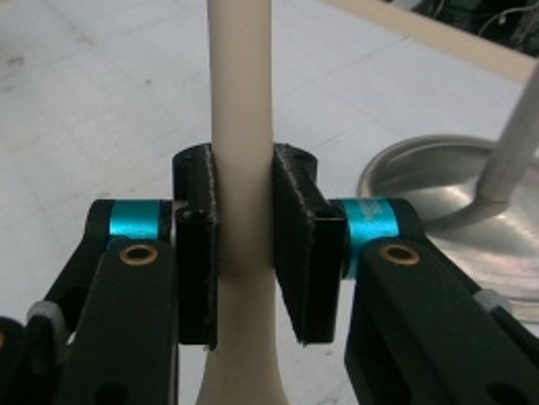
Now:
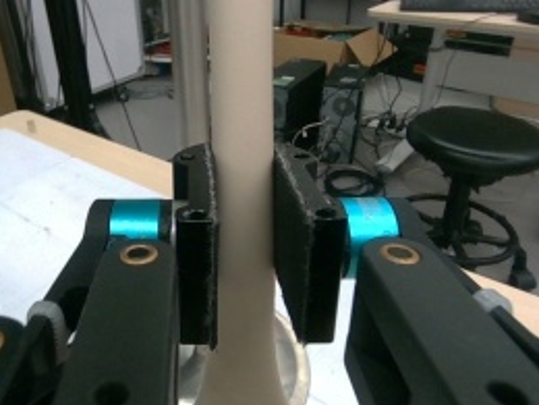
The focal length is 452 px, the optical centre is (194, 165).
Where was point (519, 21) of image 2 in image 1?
out of view
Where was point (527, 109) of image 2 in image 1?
out of view
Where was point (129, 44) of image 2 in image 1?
out of view
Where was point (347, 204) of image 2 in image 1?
on the gripper
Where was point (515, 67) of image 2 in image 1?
out of view
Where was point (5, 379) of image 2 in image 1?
on the gripper
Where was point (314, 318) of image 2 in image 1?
on the gripper
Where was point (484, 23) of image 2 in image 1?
out of view
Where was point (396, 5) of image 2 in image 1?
out of view
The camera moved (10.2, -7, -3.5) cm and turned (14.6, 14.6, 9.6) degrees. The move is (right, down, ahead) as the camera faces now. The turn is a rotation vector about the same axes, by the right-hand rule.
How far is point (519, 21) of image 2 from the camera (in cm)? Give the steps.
Same point in image 1: out of view, so can't triangulate
Depth ~ 120.6 cm
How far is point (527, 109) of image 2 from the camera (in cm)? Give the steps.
Same point in image 1: out of view, so can't triangulate
Depth ~ 201.0 cm
